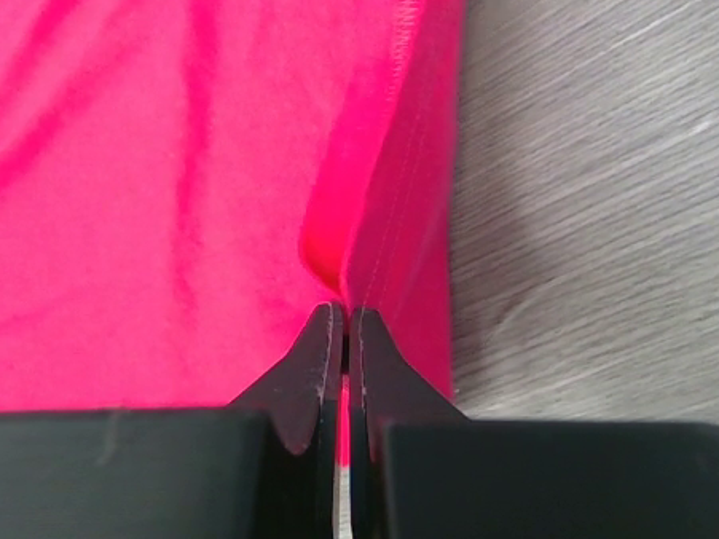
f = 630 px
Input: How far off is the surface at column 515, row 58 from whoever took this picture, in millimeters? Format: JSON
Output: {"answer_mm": 231}
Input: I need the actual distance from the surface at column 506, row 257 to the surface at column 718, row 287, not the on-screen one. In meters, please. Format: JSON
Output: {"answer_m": 0.071}
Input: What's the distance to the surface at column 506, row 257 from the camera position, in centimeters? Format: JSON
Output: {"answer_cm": 23.7}
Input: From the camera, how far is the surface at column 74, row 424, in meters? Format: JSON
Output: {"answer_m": 0.035}
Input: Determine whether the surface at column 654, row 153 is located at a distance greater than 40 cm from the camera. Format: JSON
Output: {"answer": false}
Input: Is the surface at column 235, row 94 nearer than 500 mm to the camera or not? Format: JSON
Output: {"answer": true}
